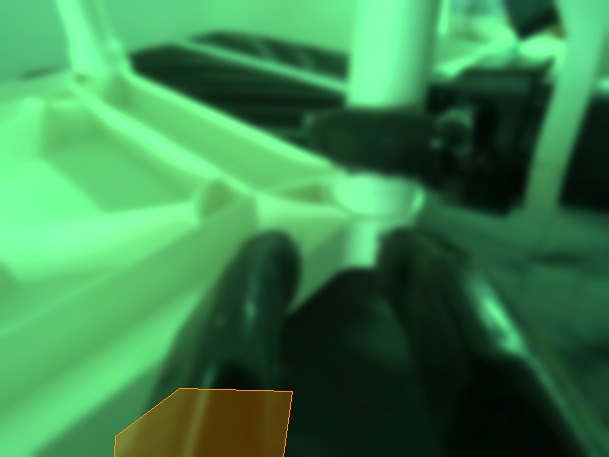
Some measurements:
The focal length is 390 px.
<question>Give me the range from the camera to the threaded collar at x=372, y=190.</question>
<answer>0.180 meters.</answer>
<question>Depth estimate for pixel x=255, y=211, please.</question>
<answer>0.203 meters.</answer>
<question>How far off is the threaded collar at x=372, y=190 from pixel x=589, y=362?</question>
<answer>0.130 meters.</answer>
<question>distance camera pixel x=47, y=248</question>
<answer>0.190 meters.</answer>
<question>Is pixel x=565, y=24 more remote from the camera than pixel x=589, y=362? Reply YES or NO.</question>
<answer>NO.</answer>
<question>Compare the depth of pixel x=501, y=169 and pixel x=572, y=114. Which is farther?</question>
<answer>Pixel x=501, y=169.</answer>
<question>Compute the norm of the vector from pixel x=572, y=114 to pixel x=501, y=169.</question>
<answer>0.029 meters.</answer>
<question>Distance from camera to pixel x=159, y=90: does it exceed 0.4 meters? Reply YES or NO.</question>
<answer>NO.</answer>
